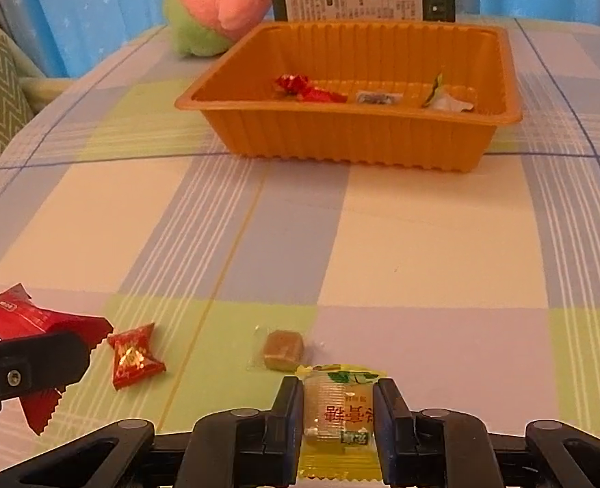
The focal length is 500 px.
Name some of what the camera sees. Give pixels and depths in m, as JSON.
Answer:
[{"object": "small yellow candy sachet", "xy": [338, 414], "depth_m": 0.121}, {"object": "orange plastic tray", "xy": [353, 136], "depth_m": 0.387}, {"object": "red twist-wrapped candy", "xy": [135, 355], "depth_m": 0.287}]

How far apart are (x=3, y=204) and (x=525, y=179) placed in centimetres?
49.5

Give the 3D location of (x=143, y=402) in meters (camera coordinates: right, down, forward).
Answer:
(-0.092, 0.091, 0.280)

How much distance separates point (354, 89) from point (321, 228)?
21.7 centimetres

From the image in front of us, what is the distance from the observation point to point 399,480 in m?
0.089

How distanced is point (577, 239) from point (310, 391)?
0.279 m

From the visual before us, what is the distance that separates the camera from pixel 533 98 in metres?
0.471

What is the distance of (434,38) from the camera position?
0.481 meters

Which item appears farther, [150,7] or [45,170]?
[150,7]

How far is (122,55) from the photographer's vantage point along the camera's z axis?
2.406 ft

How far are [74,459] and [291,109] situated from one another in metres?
0.321

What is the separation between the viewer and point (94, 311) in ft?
1.115

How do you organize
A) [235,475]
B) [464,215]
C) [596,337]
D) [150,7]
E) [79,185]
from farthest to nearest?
[150,7]
[79,185]
[464,215]
[596,337]
[235,475]

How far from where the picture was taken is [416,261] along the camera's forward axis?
333 millimetres

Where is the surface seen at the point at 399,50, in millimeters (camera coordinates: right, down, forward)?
(100, -201, 500)

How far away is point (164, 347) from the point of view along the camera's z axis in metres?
0.308

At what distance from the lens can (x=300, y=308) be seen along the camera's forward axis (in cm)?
31.8

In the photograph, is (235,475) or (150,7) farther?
(150,7)
